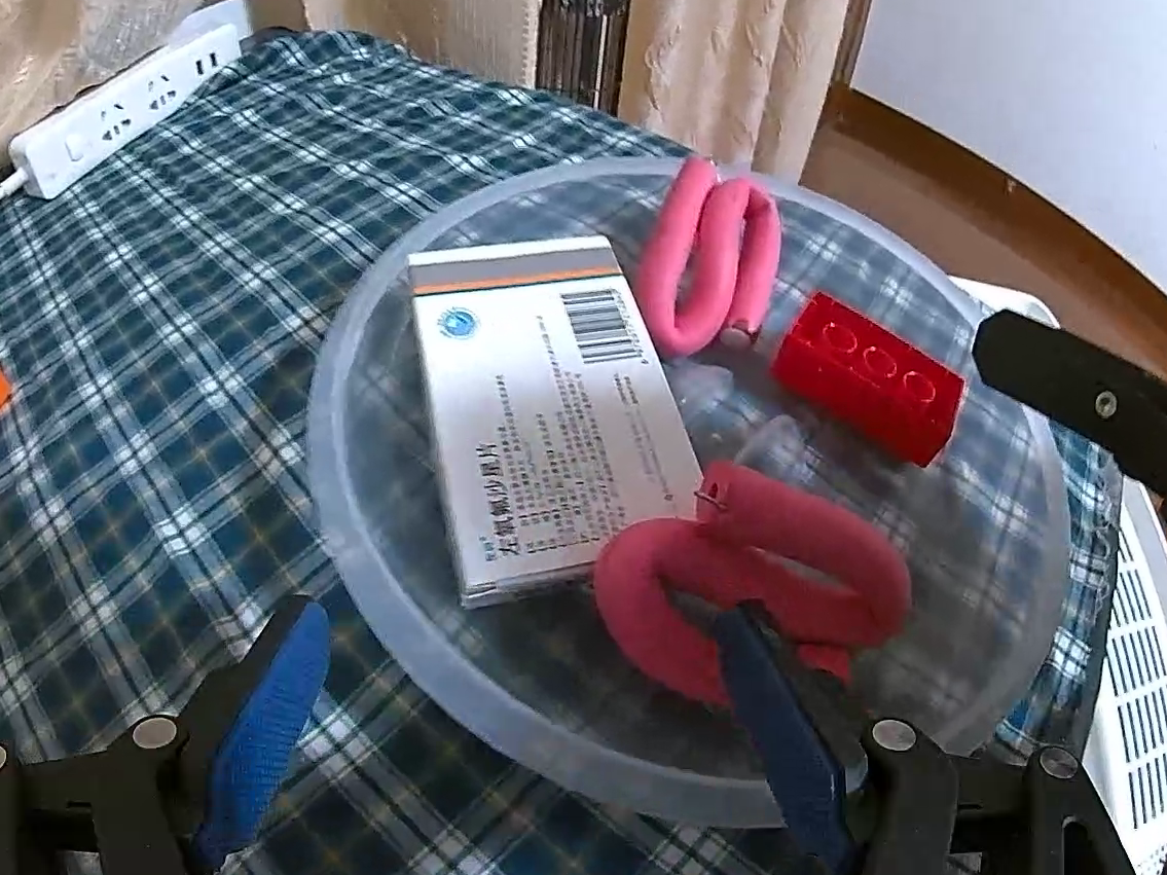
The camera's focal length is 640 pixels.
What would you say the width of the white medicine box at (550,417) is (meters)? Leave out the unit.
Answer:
0.063
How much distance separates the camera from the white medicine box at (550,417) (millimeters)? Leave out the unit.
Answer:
157
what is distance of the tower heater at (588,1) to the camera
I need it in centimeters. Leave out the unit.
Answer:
50.2
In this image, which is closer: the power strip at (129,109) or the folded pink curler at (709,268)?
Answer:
folded pink curler
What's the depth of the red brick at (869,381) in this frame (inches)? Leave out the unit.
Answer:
7.0
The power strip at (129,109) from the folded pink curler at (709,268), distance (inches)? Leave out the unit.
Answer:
14.7
